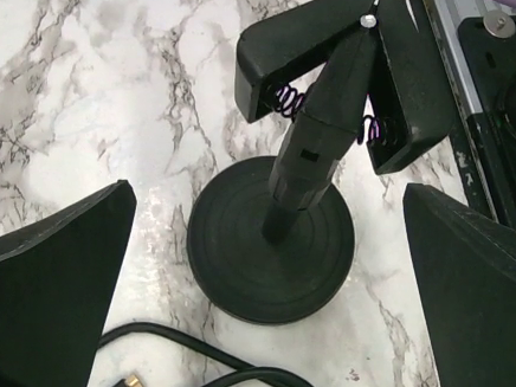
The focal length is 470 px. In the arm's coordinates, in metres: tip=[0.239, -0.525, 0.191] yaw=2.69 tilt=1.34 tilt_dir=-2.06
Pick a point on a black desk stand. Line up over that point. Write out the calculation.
Black desk stand: pixel (271, 233)
Where the gripper would land: (253, 281)
Error right in the image: about 0.009 m
Error up in the image: about 0.024 m
Image right, in the arm's axes = (cos(yaw), sin(yaw)) = (cos(2.69), sin(2.69)) = (-0.900, 0.436)
Image up, in the arm's axes = (-sin(yaw), cos(yaw)) = (-0.436, -0.900)
Move = error right * image right + error up * image up = 0.009 * (-0.900, 0.436) + 0.024 * (-0.436, -0.900) = (-0.019, -0.018) m
New position = tip + move = (0.239, -0.525) + (-0.019, -0.018) = (0.220, -0.543) m
Length of the move = sqrt((-0.019)^2 + (-0.018)^2) = 0.026 m
Already lined up (within 0.02 m)? 0.026 >= 0.02, so no
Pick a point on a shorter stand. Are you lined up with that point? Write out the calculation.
Shorter stand: pixel (263, 282)
Where the gripper would land: (253, 281)
Error right in the image: about 0.006 m
Error up in the image: about -0.001 m
Image right, in the arm's axes = (cos(yaw), sin(yaw)) = (cos(2.69), sin(2.69)) = (-0.900, 0.436)
Image up, in the arm's axes = (-sin(yaw), cos(yaw)) = (-0.436, -0.900)
Move = error right * image right + error up * image up = 0.006 * (-0.900, 0.436) + (-0.001) * (-0.436, -0.900) = (-0.005, 0.004) m
New position = tip + move = (0.239, -0.525) + (-0.005, 0.004) = (0.234, -0.521) m
Length of the move = sqrt((-0.005)^2 + 0.004^2) = 0.006 m
Lined up (within 0.02 m)? 0.006 < 0.02, so yes
